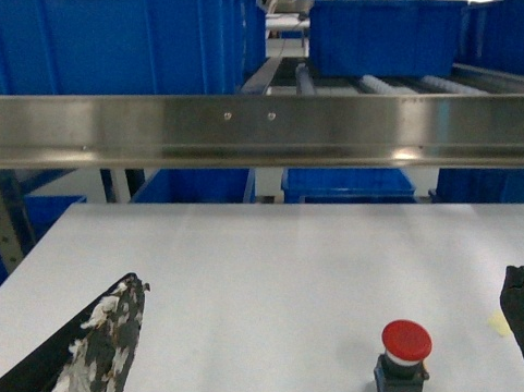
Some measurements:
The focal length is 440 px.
Looking at this photo directly, which side of the picture is the blue container located at (x=384, y=36) on, left or right? right
If a marble started at the red button located at (x=405, y=338) and rolled straight toward the right edge of the photo, would it cross the photo's centre line? no
